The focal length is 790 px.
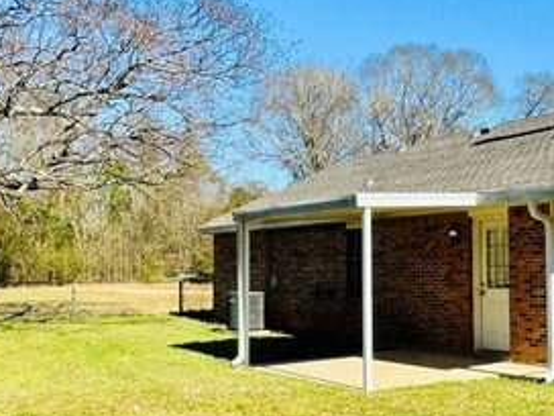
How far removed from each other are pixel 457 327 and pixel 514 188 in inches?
134

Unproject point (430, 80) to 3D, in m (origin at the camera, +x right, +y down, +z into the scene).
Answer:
(7.70, -6.33, 38.61)

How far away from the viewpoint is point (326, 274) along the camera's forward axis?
1634 centimetres

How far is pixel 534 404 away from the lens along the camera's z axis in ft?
25.7

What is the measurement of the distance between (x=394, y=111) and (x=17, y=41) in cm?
2563

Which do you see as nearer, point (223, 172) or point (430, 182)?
point (430, 182)

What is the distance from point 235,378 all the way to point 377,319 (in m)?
4.39

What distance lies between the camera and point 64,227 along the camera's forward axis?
3729 cm

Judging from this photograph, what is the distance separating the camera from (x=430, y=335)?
43.0 ft

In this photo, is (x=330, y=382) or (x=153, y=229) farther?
(x=153, y=229)

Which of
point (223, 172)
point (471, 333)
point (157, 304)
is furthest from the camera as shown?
point (157, 304)

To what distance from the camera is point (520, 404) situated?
7872 millimetres

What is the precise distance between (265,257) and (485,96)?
2403cm

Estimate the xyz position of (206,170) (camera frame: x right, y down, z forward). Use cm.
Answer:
(-149, -82, 1759)

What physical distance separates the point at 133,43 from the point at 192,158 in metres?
2.70

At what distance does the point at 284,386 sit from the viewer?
9.89 m

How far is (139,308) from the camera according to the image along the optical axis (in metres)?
24.8

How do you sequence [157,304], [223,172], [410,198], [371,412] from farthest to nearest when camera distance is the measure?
[157,304], [223,172], [410,198], [371,412]

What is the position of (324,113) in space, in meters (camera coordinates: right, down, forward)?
(2.41, -4.61, 38.44)

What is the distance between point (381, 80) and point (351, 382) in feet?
100

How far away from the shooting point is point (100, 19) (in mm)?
15571

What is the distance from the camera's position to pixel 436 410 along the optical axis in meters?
7.79
